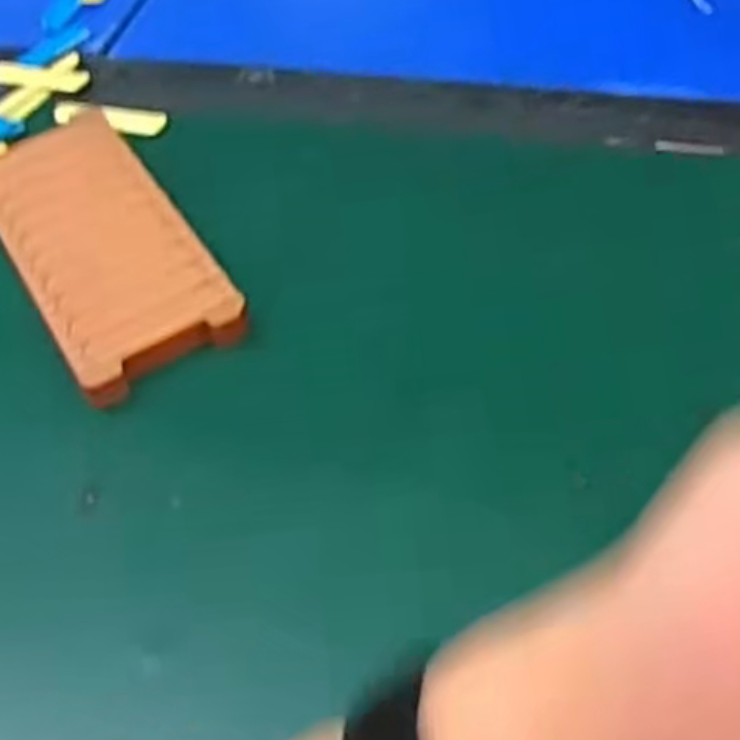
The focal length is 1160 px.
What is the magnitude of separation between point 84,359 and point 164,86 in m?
0.20

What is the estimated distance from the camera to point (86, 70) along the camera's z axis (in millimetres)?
608

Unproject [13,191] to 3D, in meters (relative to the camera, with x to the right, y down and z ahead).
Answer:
(-0.168, -0.084, 0.534)

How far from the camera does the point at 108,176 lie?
21.02 inches

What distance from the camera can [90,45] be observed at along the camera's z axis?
0.62m

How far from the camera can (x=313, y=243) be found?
0.51 meters

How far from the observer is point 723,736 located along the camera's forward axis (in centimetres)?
23.7

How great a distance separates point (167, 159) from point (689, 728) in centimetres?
38.4

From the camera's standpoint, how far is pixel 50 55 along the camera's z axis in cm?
62.3

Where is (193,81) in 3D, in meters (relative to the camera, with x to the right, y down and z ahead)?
(-0.093, -0.153, 0.598)

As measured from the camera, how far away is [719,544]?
0.23 m

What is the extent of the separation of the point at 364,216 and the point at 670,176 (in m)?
0.14

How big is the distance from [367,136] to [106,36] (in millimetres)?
181

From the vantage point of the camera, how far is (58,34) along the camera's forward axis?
2.086 feet

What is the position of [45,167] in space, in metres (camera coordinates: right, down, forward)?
(-0.155, -0.097, 0.543)

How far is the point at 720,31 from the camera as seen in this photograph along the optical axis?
607 mm
